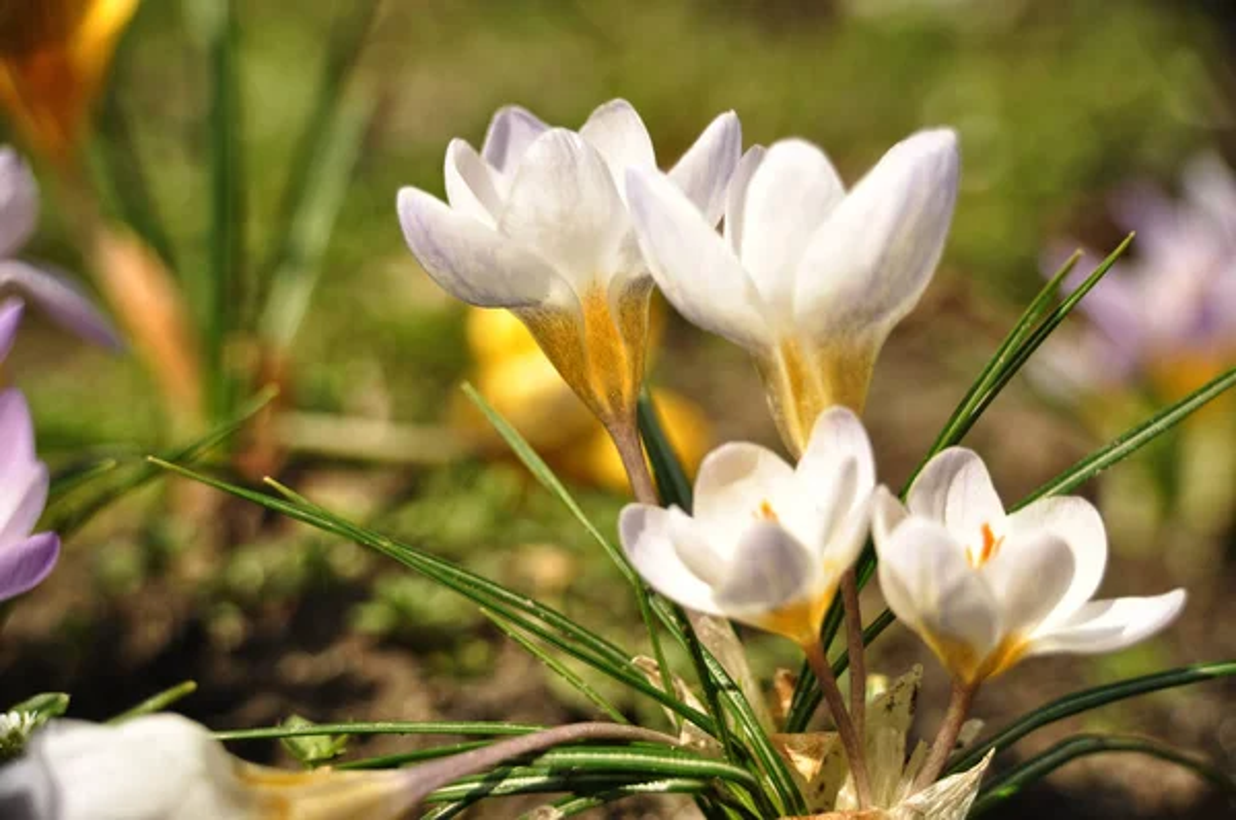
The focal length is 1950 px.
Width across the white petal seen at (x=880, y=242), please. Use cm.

1.4 cm wide.

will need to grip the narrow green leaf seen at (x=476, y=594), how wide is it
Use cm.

Looks like 0.3 cm.

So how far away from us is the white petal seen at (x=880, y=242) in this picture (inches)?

Maybe 9.1 in.

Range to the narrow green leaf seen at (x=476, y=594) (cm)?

25.8 cm or so.

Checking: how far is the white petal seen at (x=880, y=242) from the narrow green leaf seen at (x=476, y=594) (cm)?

Around 7.2 cm.

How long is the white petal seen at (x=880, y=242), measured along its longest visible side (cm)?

Around 2.8 cm long.

